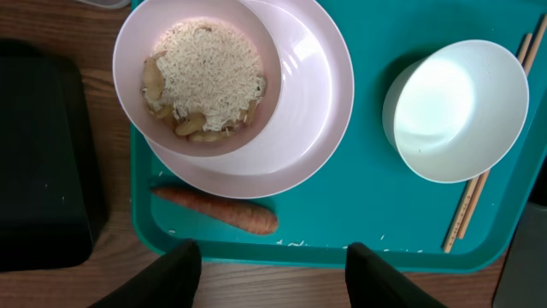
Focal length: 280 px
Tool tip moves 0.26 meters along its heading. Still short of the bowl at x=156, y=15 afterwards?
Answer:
No
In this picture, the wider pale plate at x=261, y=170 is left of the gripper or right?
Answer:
left
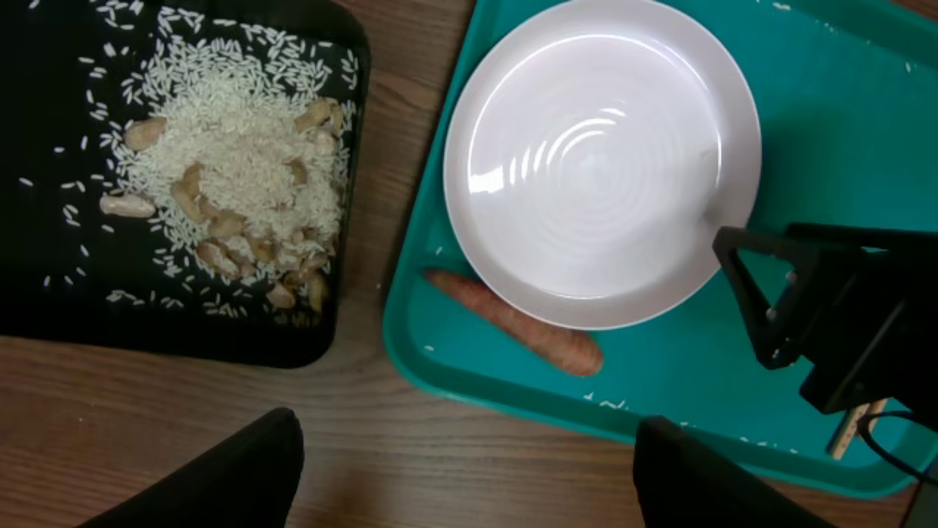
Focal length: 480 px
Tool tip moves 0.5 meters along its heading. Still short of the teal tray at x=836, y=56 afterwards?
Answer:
No
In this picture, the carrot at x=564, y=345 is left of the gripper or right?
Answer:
right
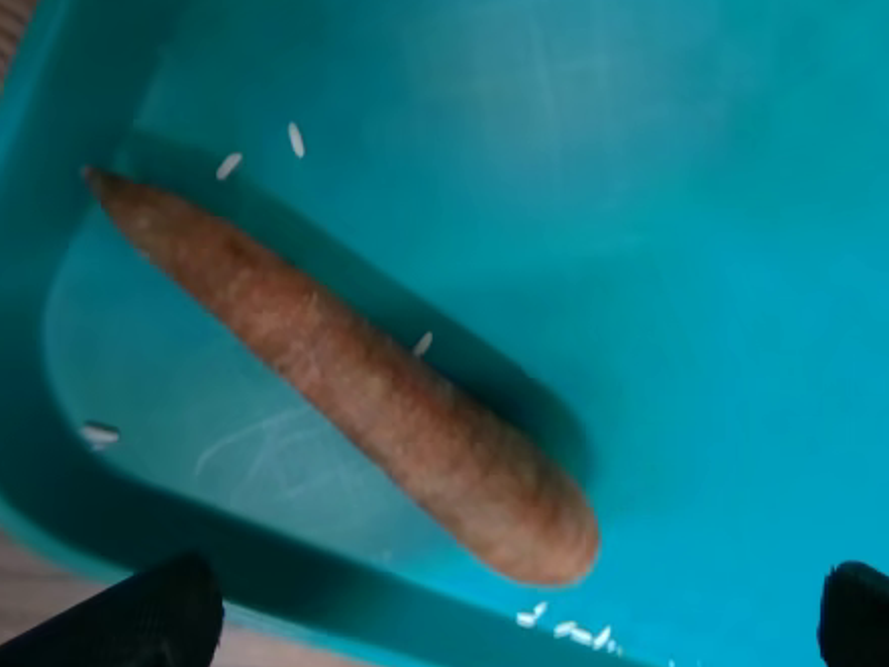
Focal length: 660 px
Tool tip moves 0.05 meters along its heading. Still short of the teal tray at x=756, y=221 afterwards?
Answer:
Yes
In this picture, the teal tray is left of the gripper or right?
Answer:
right
